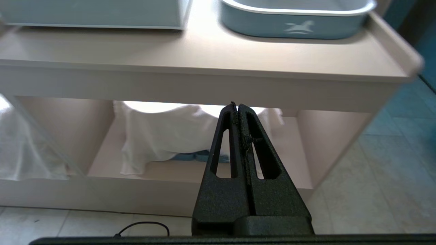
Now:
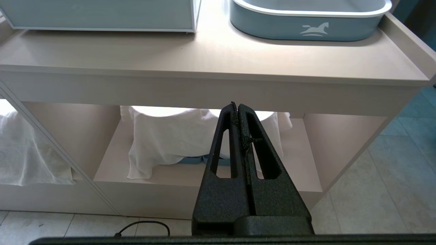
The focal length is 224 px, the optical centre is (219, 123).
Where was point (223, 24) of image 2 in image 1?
[212, 22]
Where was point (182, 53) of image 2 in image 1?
[171, 49]
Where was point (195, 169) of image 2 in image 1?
[187, 165]
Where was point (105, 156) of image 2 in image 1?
[99, 152]
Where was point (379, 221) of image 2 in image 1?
[371, 219]
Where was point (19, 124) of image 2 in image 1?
[14, 119]
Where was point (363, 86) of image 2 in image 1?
[345, 82]
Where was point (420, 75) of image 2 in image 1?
[400, 71]
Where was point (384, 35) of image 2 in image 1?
[367, 33]
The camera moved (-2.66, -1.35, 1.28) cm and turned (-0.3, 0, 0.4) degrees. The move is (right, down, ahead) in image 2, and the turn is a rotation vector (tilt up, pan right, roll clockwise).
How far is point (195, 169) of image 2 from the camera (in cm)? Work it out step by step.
In image 1: (187, 165)
Lens distortion: small
Without the rotation = (187, 165) rotated by (0.3, 0, -0.4) degrees = (187, 164)
Disparity in x = 187 - 195 = -8 px, too small to triangulate
Estimated depth ≈ 81.8 cm
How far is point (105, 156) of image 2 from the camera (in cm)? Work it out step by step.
In image 1: (99, 152)
Lens distortion: small
Without the rotation = (99, 152) rotated by (0.3, 0, -0.4) degrees = (99, 152)
Disparity in x = 99 - 105 = -6 px, too small to triangulate
Estimated depth ≈ 85.0 cm
